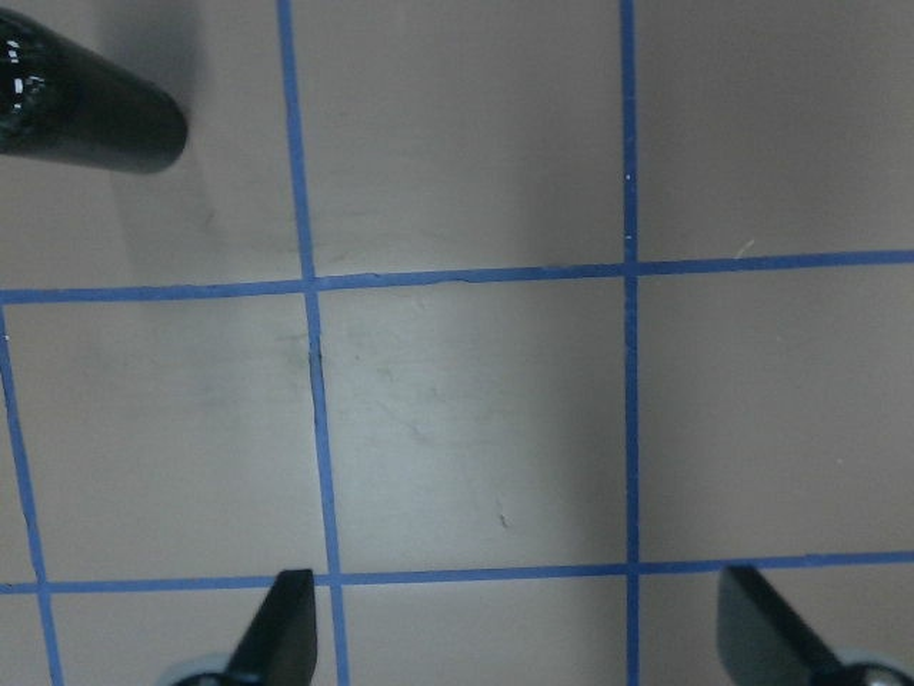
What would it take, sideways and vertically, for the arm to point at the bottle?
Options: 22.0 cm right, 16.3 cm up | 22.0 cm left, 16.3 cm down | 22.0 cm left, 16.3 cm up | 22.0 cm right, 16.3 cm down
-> 22.0 cm left, 16.3 cm up
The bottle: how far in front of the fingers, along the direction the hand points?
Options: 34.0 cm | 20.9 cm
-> 20.9 cm
